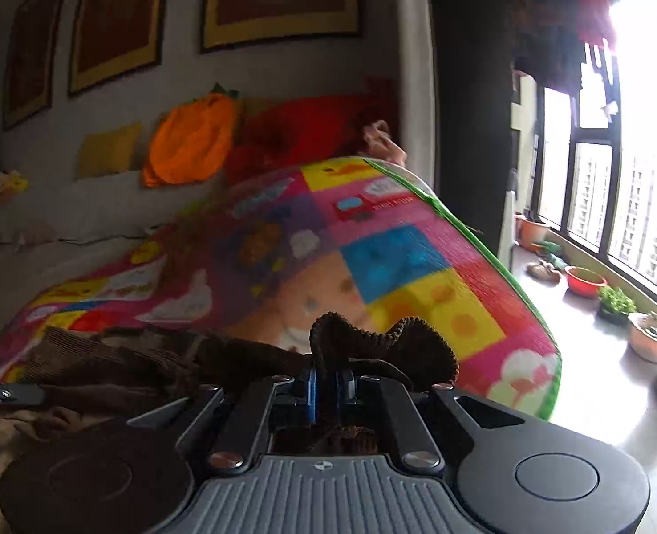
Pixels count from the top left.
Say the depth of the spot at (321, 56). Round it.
1.10m
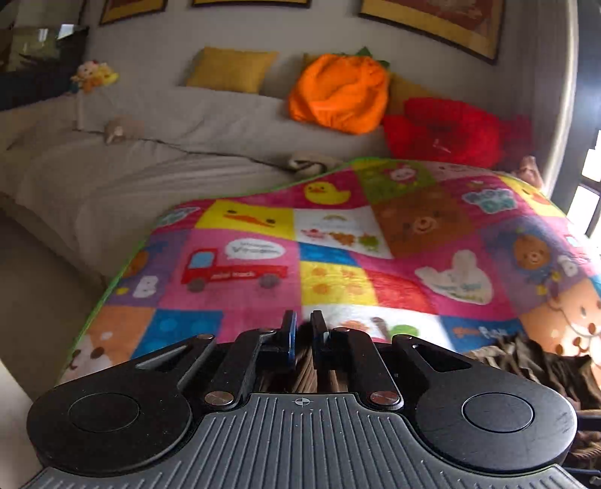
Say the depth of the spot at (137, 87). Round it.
1.13m
